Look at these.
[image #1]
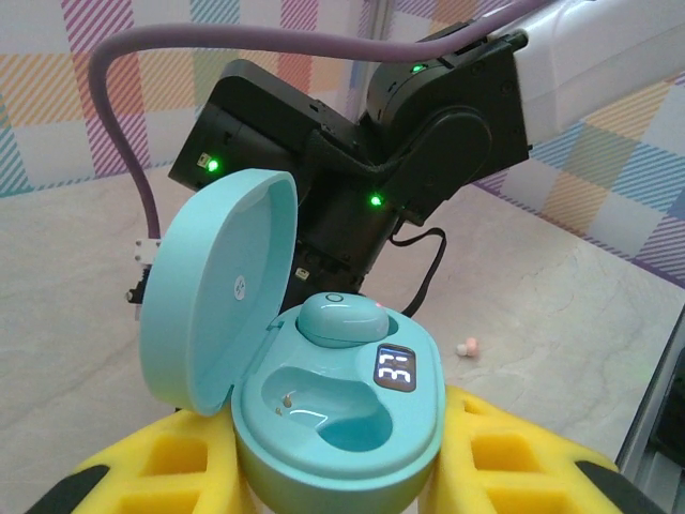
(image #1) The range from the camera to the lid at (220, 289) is eight centimetres.
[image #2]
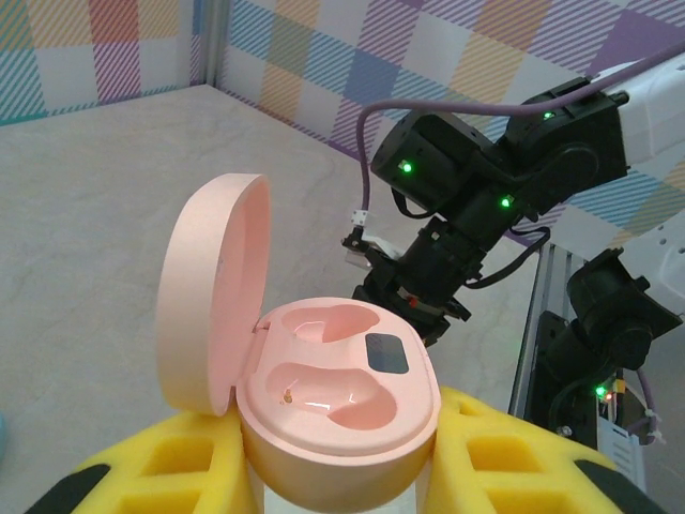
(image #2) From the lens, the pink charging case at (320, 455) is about six centimetres away.
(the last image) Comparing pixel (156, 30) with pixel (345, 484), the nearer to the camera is pixel (345, 484).
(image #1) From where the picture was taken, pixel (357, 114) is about one hundred one centimetres away.
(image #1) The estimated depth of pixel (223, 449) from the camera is seven centimetres.
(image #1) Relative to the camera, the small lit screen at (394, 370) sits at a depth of eight centimetres.
